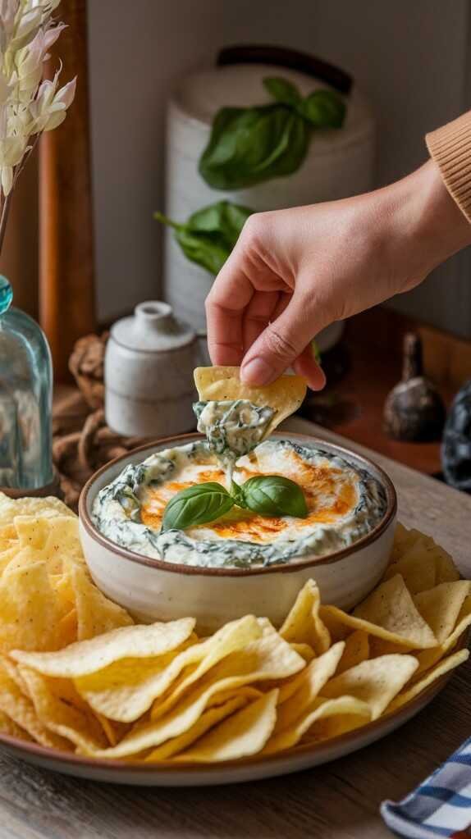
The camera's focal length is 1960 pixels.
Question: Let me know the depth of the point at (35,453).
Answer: 51.0 inches

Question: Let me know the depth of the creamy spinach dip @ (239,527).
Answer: 41.7 inches

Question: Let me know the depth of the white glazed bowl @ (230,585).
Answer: 39.9 inches

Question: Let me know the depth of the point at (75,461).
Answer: 55.7 inches

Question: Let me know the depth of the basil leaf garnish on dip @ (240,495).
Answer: 42.4 inches

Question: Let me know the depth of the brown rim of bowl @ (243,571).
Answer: 39.8 inches

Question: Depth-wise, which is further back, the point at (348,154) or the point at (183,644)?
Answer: The point at (348,154)

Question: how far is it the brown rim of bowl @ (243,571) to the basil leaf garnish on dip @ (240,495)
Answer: 3.0 inches

